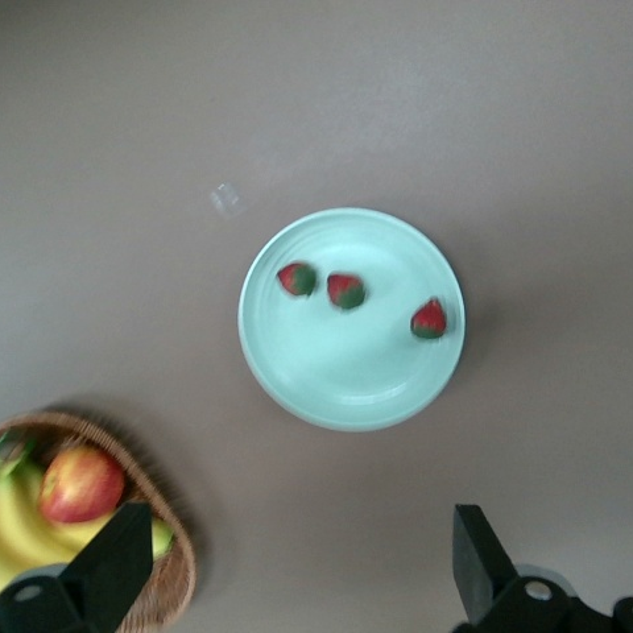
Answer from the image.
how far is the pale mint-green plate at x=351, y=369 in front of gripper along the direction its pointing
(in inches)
About 12.3 inches.
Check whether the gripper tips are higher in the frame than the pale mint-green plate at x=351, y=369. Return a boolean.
False.
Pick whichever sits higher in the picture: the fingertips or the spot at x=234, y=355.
In the picture, the spot at x=234, y=355 appears higher than the fingertips.
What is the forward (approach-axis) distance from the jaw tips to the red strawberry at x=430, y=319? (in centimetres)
Around 27.1 centimetres to go.
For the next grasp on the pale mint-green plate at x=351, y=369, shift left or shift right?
Right, judging by the image.
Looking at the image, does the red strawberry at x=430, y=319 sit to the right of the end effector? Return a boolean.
True
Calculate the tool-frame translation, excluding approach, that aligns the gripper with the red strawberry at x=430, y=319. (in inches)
Go 3.5 inches right and 1.6 inches up.
